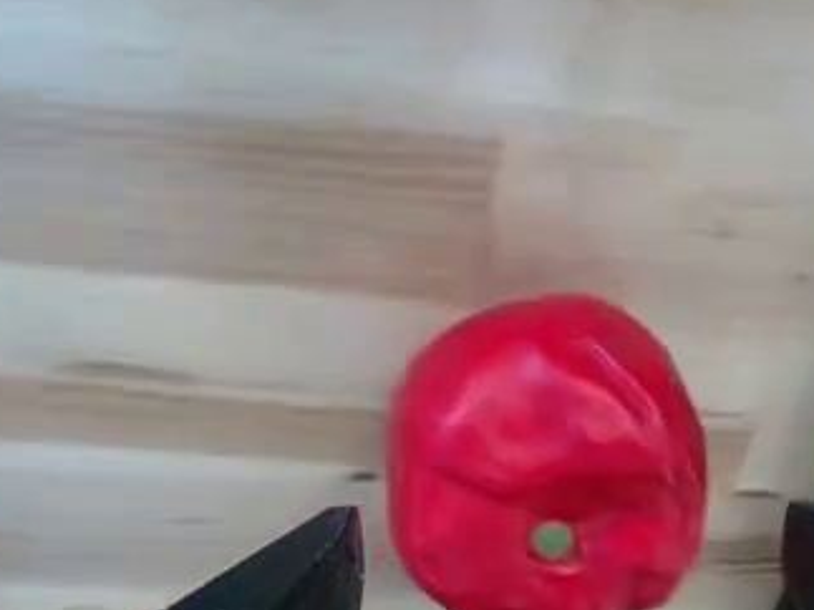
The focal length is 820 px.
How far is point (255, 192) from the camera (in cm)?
16.8
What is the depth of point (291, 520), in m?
0.211
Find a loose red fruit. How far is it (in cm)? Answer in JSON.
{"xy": [548, 467], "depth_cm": 13.6}
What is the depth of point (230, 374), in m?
0.187
